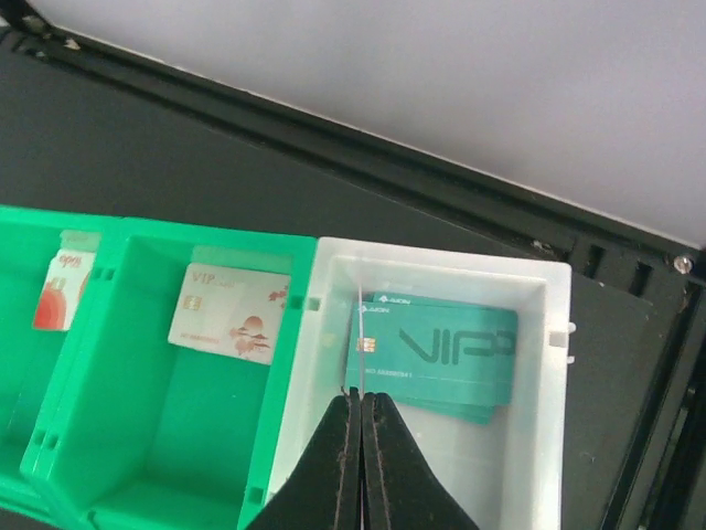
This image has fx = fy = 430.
Operator: Farther one, the point at [22, 17] or the point at [82, 402]?
Robot: the point at [22, 17]
Operator: The point at [171, 215] vs the point at [102, 237], which is nearer the lens?
Robot: the point at [102, 237]
Operator: Quick one: depth of the point at [297, 457]?
Robot: 18.9 centimeters
